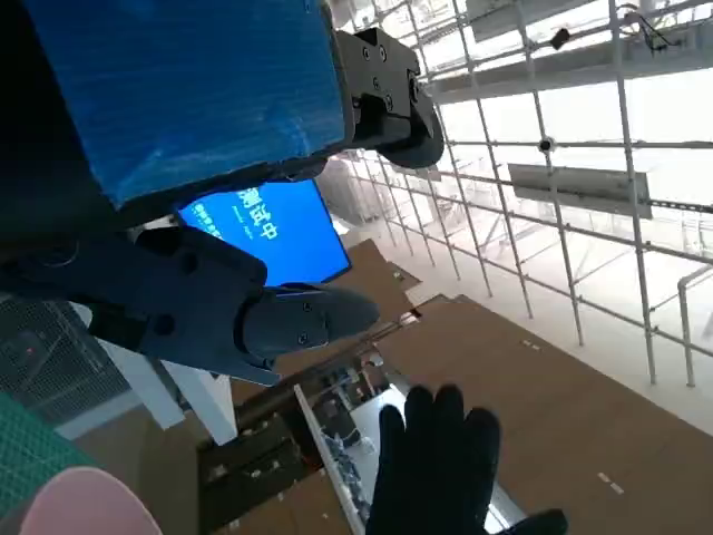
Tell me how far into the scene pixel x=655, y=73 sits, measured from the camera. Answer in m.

2.151

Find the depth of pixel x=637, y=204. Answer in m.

2.726

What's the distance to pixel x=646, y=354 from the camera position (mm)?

2930

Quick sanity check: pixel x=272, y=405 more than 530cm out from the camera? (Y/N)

N

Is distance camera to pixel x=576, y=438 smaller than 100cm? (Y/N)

N

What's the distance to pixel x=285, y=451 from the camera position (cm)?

300.9

